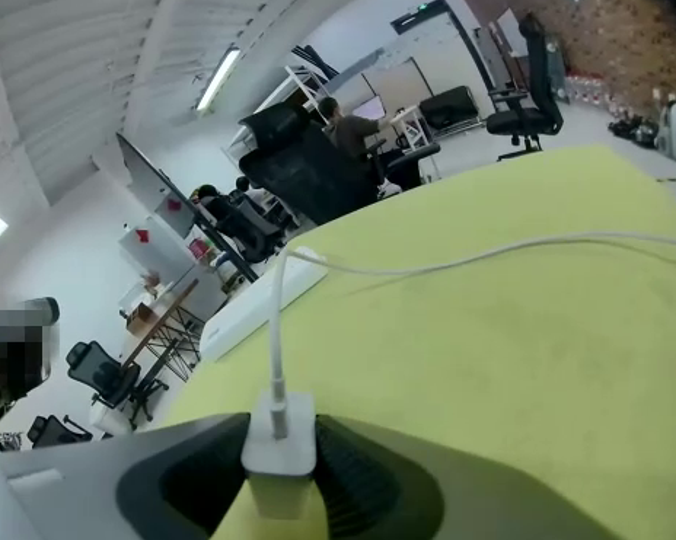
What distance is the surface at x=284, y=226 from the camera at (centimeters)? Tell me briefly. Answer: That's 201 cm.
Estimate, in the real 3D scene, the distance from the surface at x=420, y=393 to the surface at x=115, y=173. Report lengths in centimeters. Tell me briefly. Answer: Just about 368 cm.
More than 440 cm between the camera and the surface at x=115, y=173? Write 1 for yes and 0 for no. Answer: 0
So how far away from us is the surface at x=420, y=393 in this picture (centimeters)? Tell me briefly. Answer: Depth: 12 cm.
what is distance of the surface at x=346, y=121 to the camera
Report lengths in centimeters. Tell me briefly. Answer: The camera is 160 cm from the surface at x=346, y=121.
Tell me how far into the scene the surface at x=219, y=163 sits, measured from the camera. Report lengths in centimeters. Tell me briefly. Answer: Roughly 325 cm.
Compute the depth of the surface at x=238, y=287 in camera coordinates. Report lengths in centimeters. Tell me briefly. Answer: It's roughly 286 cm from the lens.
